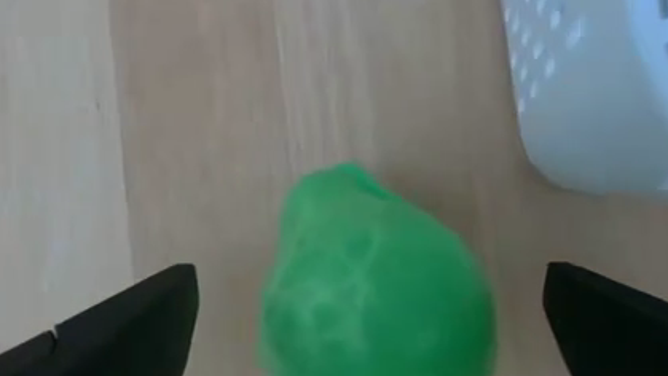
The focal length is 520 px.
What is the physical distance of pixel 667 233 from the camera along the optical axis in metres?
0.124

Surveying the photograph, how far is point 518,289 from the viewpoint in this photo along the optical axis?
0.422ft

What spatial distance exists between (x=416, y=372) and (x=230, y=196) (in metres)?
0.068

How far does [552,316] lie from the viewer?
105mm

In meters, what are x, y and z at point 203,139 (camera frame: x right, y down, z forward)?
(-0.036, -0.013, 0.142)

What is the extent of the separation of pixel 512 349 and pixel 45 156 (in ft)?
0.461

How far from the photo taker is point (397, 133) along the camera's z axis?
134mm

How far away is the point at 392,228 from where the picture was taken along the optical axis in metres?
0.108

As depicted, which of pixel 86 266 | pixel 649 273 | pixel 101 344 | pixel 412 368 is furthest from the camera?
pixel 86 266

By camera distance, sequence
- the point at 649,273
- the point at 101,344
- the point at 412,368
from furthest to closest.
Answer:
the point at 649,273 > the point at 412,368 > the point at 101,344

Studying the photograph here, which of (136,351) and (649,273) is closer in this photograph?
(136,351)

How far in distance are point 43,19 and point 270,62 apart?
0.230ft

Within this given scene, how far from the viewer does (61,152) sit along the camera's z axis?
0.491 feet

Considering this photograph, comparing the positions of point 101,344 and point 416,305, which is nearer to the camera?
point 101,344

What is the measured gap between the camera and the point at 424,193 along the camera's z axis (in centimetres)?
13.3

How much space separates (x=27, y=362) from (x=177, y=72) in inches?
3.81

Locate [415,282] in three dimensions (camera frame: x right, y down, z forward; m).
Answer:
(0.016, 0.019, 0.104)

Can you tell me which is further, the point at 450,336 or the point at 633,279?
the point at 633,279

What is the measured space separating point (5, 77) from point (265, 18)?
0.265 feet

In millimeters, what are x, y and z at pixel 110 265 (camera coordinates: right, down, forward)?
(-64, 22, 146)

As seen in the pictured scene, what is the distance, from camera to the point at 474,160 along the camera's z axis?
0.132 metres

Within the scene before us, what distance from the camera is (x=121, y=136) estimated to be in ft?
0.480

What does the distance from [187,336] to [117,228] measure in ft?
0.197
